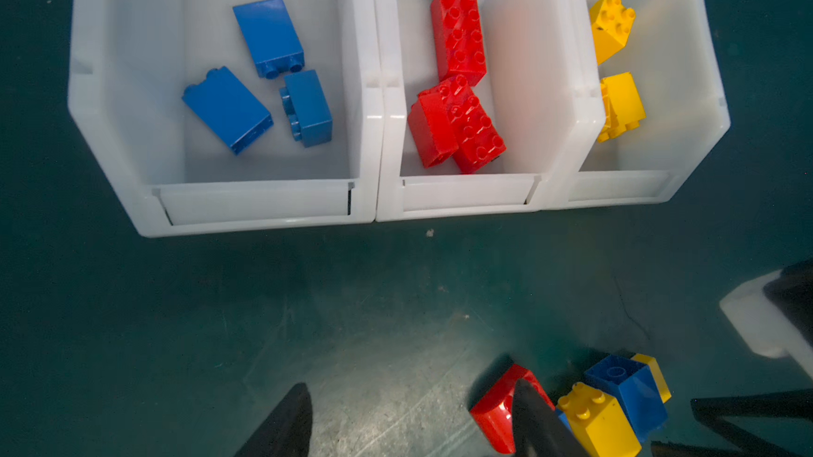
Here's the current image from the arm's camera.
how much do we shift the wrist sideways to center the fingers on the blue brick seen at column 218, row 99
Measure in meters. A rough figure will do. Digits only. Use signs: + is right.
-0.11

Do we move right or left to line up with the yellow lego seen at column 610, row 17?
right

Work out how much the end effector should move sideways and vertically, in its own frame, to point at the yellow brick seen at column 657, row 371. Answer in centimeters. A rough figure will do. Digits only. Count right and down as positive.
19, 13

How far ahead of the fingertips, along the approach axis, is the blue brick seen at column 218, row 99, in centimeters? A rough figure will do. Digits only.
14

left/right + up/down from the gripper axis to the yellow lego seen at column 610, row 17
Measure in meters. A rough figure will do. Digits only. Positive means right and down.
0.16, -0.10

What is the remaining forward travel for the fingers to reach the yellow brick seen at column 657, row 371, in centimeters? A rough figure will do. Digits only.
10

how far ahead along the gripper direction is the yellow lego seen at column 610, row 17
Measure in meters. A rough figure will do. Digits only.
0.22

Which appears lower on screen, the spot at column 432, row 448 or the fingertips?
the spot at column 432, row 448

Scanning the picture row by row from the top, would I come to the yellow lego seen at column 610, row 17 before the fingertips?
yes

